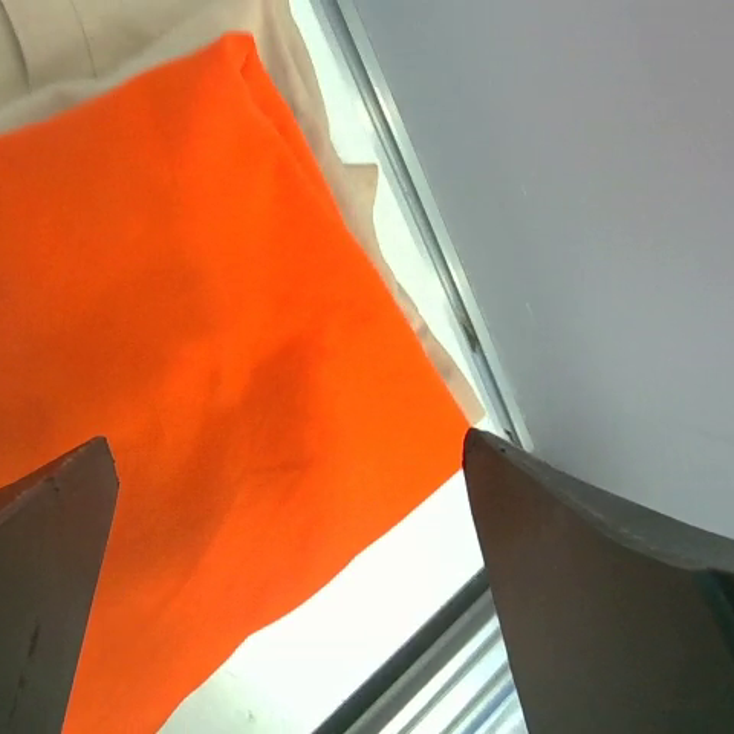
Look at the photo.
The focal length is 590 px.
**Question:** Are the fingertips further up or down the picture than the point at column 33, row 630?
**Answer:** up

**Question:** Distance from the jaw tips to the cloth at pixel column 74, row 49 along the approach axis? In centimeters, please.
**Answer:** 17.8

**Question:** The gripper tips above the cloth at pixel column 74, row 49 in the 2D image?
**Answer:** no

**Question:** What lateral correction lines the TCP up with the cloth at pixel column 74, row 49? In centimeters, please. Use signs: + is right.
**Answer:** -9.1

